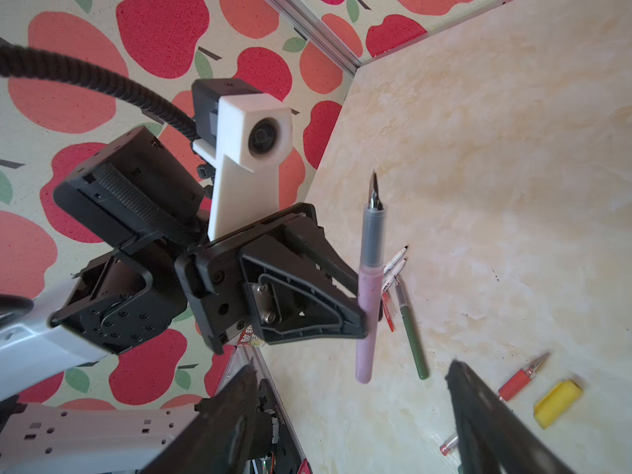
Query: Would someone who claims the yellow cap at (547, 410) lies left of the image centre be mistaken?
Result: yes
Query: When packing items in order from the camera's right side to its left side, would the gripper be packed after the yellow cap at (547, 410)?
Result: yes
